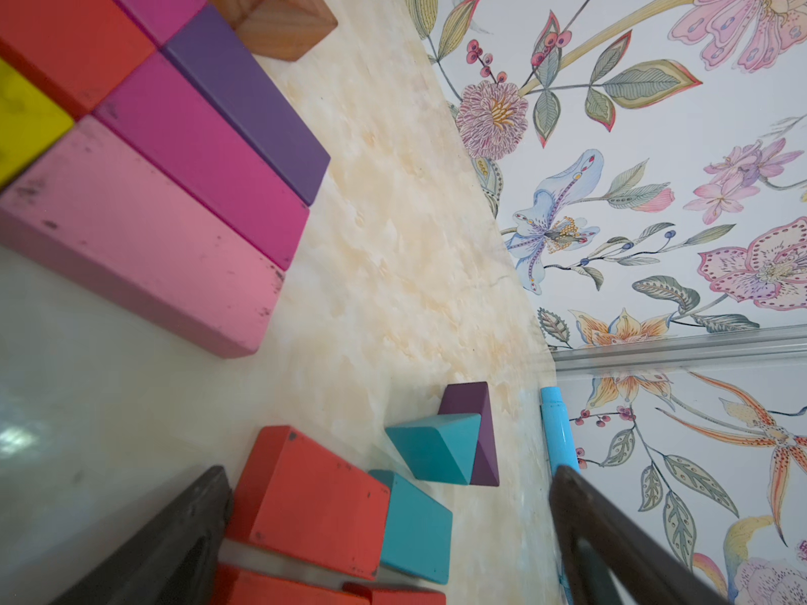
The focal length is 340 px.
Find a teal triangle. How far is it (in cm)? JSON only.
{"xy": [434, 442], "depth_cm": 15.8}
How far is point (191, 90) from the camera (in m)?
0.097
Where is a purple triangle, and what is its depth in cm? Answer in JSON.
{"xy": [464, 398], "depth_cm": 21.7}
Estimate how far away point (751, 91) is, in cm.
33.2
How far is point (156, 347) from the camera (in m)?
0.090
